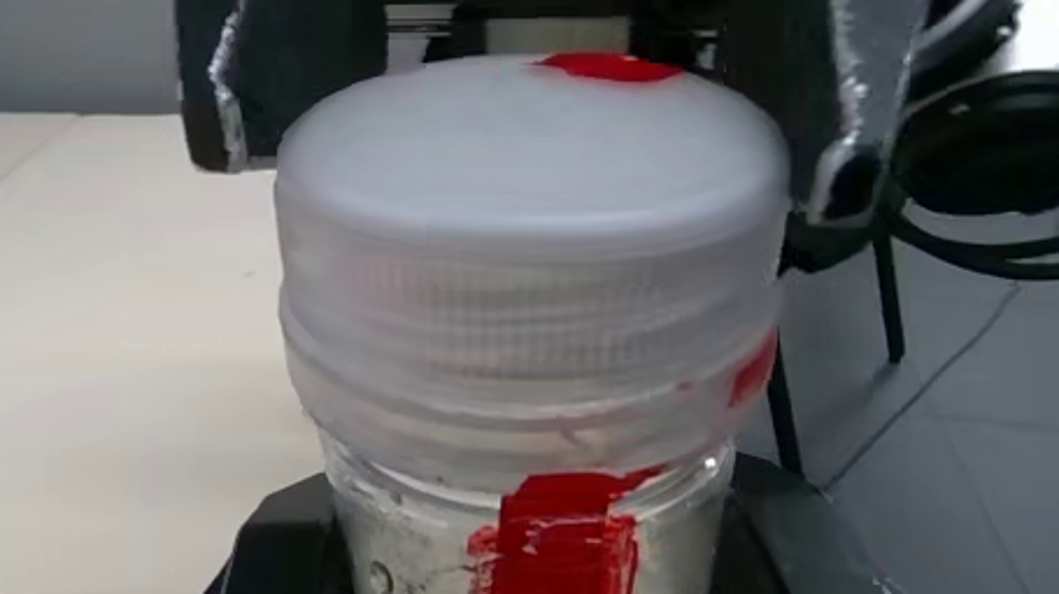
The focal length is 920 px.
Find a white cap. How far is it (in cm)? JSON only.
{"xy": [531, 241], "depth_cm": 5.2}
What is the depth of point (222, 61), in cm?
6.3
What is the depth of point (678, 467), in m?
0.064
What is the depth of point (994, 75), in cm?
25.7
